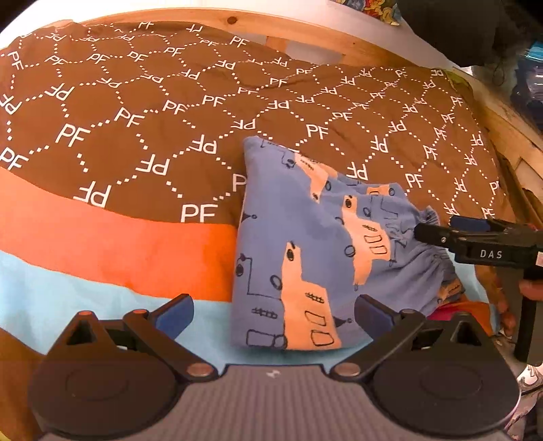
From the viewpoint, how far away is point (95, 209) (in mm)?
177

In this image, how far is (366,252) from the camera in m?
0.194

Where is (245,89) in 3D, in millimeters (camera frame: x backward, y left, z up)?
(-379, 49, 248)

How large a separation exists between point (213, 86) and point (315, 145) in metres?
0.195

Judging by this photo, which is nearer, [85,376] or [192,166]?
[85,376]

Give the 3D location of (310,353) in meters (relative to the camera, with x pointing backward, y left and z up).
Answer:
(-0.154, -0.024, -0.079)

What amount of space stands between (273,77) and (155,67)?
0.705 feet

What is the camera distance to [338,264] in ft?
0.619

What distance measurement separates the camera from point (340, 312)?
0.556 ft

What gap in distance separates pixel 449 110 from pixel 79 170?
2.039 ft

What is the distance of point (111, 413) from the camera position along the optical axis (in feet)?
0.118

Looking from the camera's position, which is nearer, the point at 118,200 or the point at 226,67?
the point at 118,200

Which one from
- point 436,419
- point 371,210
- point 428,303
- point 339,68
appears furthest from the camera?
point 339,68

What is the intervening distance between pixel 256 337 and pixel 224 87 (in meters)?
0.381

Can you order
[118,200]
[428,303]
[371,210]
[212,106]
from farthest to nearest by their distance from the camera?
[212,106]
[371,210]
[118,200]
[428,303]

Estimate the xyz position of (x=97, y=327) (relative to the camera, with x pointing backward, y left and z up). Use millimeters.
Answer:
(-70, 64, -34)

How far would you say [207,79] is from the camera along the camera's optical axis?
348 mm

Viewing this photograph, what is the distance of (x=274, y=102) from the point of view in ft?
1.138

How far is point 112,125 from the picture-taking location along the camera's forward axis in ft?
0.707

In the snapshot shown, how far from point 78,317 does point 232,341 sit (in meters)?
0.088

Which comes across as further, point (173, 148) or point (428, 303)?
point (173, 148)

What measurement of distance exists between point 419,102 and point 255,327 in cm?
53.0

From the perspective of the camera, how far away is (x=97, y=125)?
0.202 m
